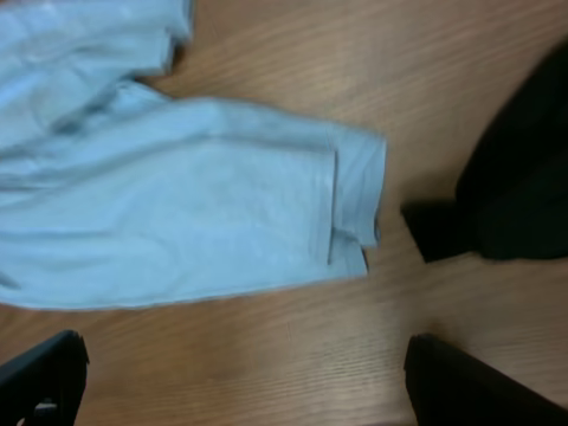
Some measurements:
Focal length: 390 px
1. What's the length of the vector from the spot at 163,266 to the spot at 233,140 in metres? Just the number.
0.137
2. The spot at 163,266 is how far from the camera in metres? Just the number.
0.354
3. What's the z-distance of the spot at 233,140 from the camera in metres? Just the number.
0.319
